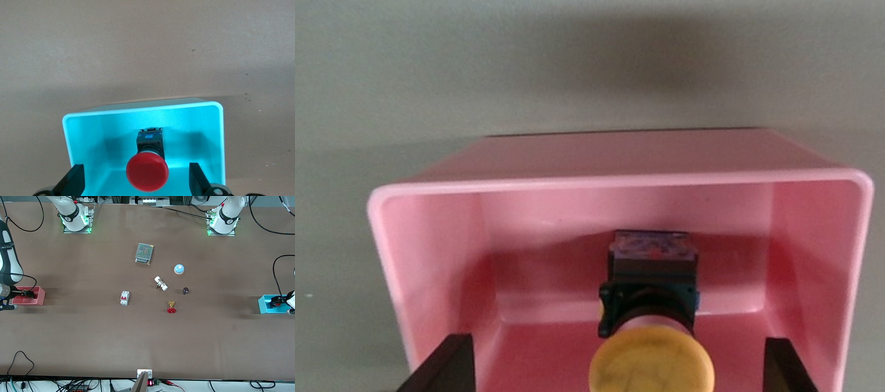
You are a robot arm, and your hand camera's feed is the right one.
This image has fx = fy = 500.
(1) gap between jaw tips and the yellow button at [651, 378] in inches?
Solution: 0.7
